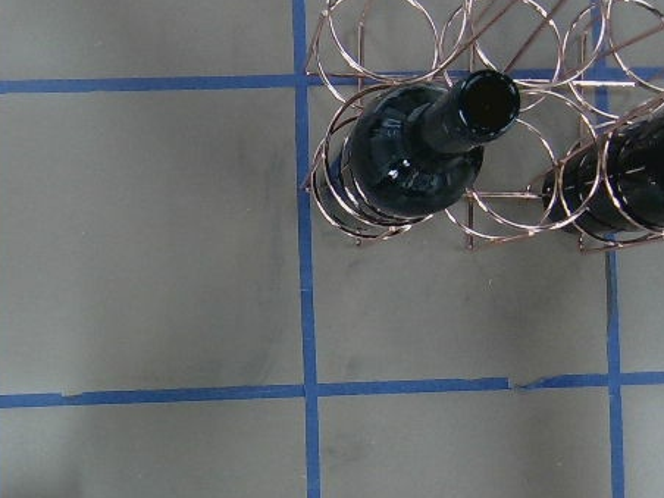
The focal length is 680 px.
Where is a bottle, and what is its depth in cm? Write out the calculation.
Pixel: (663, 157)
Edge pixels: (637, 123), (647, 228)
Span in pixels = sqrt((647 - 637)**2 + (228 - 123)**2) = 105 px
Real span ~ 6.3 cm
Distance = focal length * real span / span in pixels = 680 * 6.3 / 105 = 40.8 cm
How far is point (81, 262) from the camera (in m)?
0.517
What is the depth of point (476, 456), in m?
0.525
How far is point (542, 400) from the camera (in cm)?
52.8
